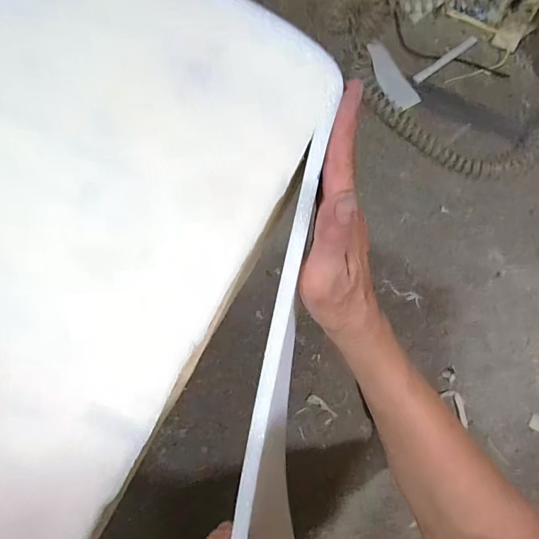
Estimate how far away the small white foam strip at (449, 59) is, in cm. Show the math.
Opposite edges: (413, 81), (476, 38)
Physical size: about 20.8 cm
Size in the image = sqrt((476 - 413)^2 + (81 - 38)^2) = 76 px
Focal length: about 400 px
Depth = focal length * physical size / size in the image = 400 * 20.8 / 76 = 109.5 cm
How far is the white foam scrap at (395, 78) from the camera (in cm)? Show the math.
Opposite edges: (367, 45), (411, 108)
Physical size: about 20.6 cm
Size in the image = sqrt((411 - 367)^2 + (108 - 45)^2) = 77 px
Depth = focal length * physical size / size in the image = 400 * 20.6 / 77 = 107.0 cm
